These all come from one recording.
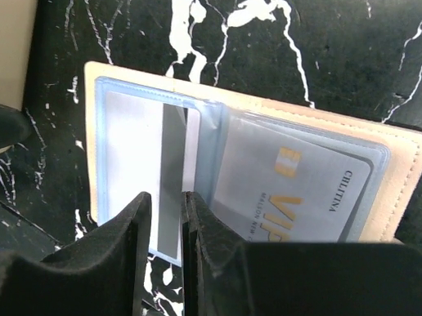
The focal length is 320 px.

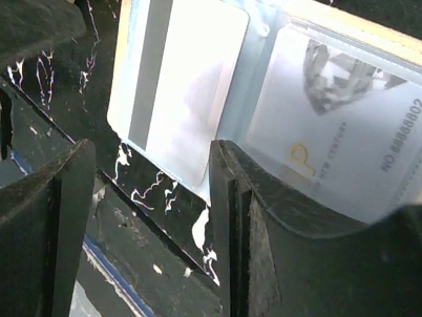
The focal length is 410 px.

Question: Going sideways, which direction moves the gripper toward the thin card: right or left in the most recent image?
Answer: right

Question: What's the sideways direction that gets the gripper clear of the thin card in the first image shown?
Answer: left

